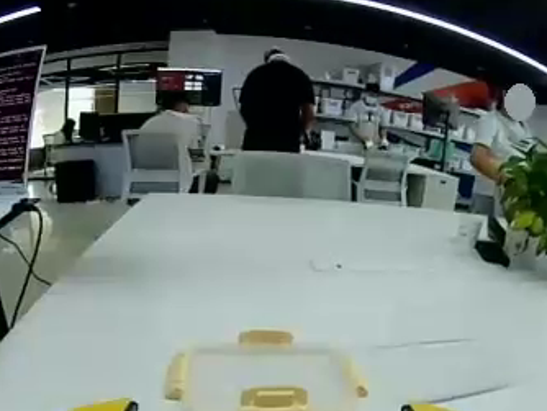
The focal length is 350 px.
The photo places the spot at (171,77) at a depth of 3.07 meters.
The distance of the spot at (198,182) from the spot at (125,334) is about 2.29 meters.
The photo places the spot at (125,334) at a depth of 0.38 meters.
